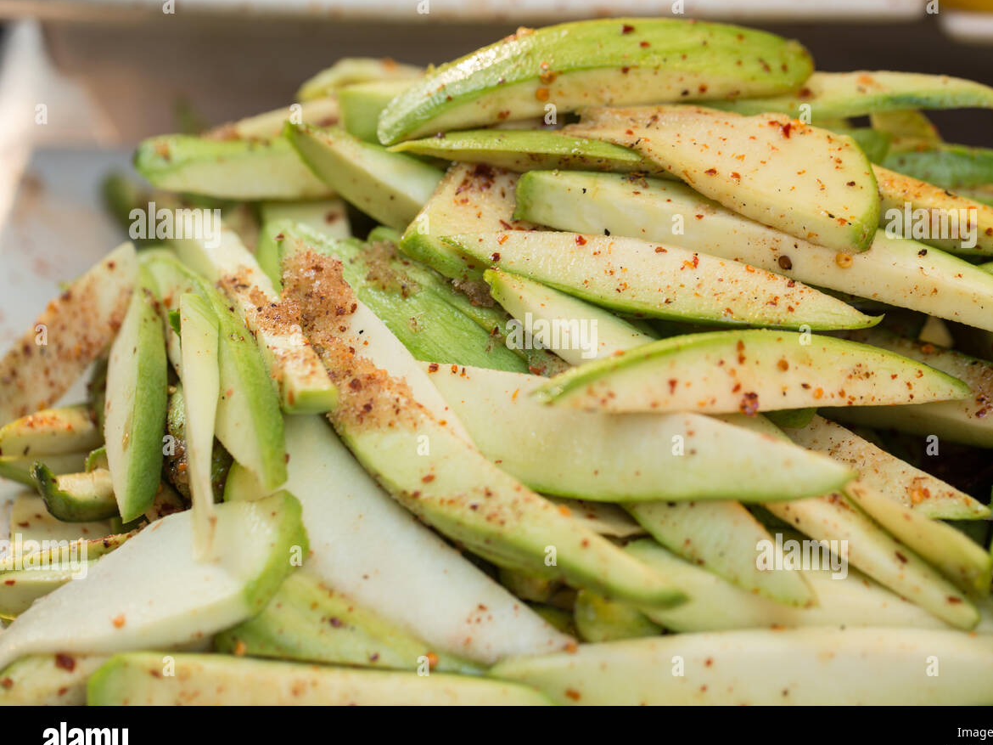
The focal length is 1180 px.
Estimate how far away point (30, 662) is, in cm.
19.3
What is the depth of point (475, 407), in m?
0.208
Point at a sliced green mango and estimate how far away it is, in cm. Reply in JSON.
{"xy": [783, 251], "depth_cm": 21.8}
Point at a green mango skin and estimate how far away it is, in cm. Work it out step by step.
Position in the image: (594, 71)
Opposite edges: (389, 104), (802, 47)
Size in the image = √((802 - 389)² + (104 - 47)²) = 417 px
Actual size ≈ 8.6 cm
Distance = focal length · actual size / size in the image = 1180 · 8.6 / 417 = 24.3 cm
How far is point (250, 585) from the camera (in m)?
0.190
